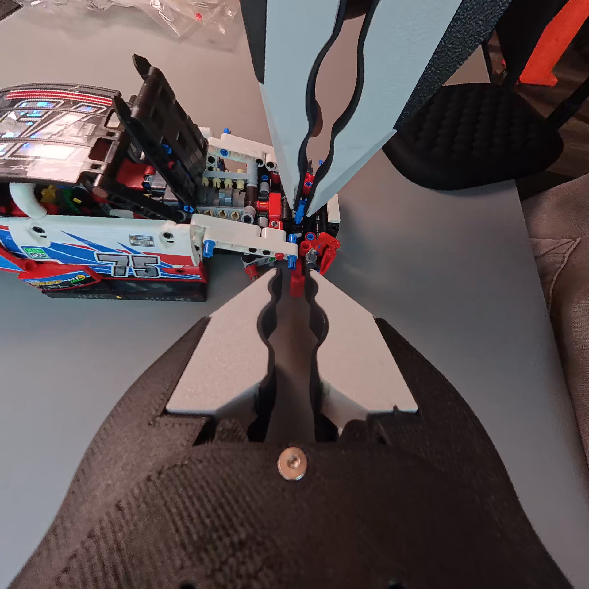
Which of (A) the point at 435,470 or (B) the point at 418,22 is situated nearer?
(A) the point at 435,470

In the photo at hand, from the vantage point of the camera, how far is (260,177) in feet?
0.59

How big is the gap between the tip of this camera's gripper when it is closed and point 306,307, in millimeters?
30

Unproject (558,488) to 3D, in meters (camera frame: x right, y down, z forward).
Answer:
(0.146, 0.107, 0.136)

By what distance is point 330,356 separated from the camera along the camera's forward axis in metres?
0.08

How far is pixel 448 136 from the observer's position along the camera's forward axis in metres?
0.23

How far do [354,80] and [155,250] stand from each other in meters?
0.31

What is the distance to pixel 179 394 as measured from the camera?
6.7cm

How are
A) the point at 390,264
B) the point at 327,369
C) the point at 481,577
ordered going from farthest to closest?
the point at 390,264
the point at 327,369
the point at 481,577

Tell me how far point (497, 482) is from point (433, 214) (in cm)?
21.1

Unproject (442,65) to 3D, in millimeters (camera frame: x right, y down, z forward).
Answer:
(53, -83, 89)

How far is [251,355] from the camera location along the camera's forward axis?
8.0 centimetres

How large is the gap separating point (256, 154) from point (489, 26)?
129 mm

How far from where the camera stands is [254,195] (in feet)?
0.55

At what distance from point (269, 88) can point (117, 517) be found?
0.14m

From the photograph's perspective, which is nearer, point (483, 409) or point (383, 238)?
point (483, 409)

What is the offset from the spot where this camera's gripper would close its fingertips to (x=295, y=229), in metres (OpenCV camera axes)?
(0.001, -0.029, 0.012)

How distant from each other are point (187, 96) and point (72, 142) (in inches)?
7.35

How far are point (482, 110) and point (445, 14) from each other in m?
0.24

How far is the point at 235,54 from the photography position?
29.5 centimetres

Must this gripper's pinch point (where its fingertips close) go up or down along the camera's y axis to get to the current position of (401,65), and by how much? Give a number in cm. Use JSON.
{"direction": "up", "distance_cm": 7.0}

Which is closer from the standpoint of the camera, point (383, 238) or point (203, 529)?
point (203, 529)

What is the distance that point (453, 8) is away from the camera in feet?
0.26

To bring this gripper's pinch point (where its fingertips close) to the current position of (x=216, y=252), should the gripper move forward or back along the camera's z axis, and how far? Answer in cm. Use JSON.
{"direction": "forward", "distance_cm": 2.7}

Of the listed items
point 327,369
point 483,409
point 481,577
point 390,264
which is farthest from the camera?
point 390,264

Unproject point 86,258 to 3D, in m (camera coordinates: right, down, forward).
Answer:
(-0.116, -0.020, 0.138)

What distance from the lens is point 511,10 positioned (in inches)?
29.44
